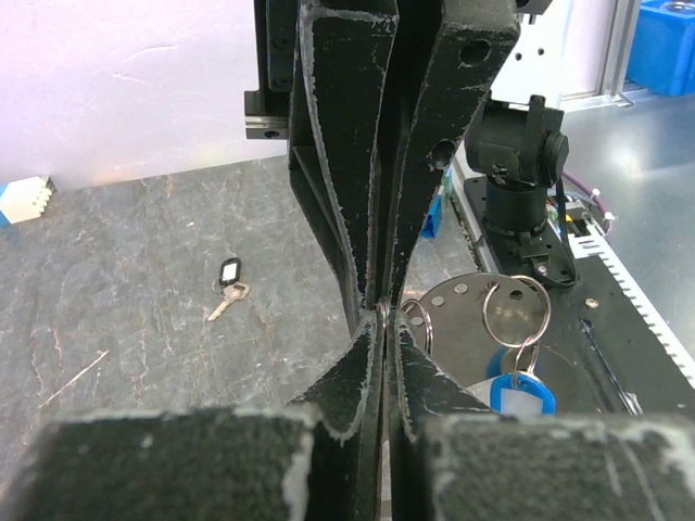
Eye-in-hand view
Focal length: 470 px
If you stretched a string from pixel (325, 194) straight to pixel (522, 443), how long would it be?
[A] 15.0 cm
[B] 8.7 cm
[A] 15.0 cm
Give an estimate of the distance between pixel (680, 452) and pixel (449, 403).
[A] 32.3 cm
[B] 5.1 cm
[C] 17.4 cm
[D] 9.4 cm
[B] 5.1 cm
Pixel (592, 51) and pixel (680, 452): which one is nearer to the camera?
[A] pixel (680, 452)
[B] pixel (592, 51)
[A] pixel (680, 452)
